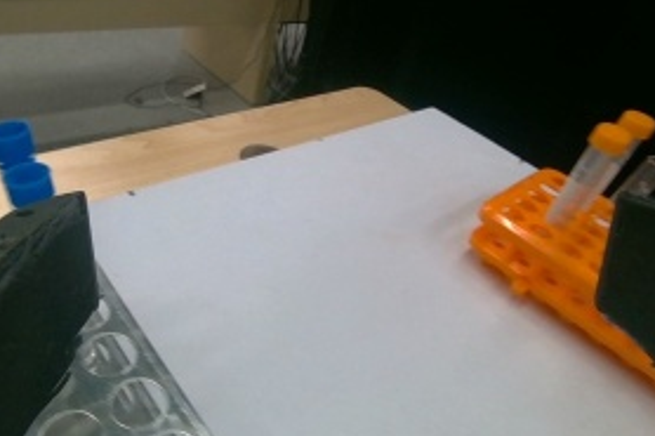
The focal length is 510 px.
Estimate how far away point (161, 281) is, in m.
0.317
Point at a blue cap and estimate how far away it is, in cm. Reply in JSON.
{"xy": [27, 177], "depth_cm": 18.8}
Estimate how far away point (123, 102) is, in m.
1.842
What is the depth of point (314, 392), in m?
0.278
